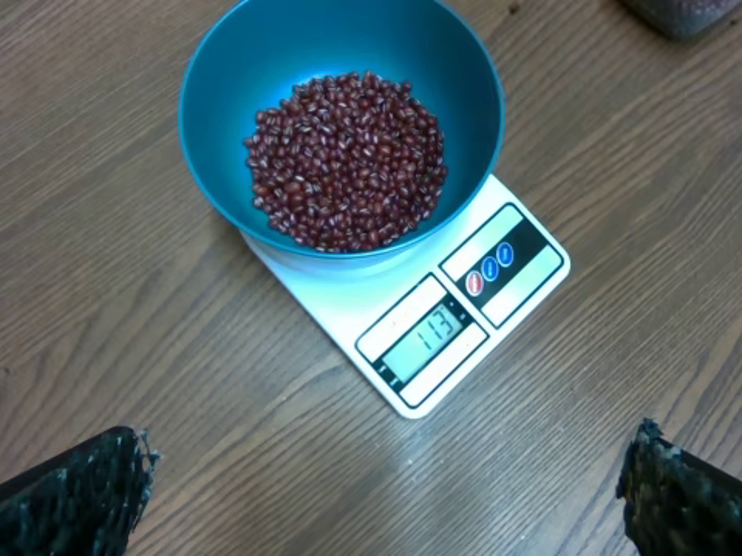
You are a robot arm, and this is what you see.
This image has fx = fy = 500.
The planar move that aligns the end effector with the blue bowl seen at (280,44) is 2.6in to the left and 2.6in up.
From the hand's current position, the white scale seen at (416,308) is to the right.
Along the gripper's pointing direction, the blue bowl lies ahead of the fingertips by 10.3in.
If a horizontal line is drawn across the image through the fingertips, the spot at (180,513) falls below it.
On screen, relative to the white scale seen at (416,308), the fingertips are lower.
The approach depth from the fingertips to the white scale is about 7.9in.
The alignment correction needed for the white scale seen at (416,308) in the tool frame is 0.6in to the right and 3.2in down.
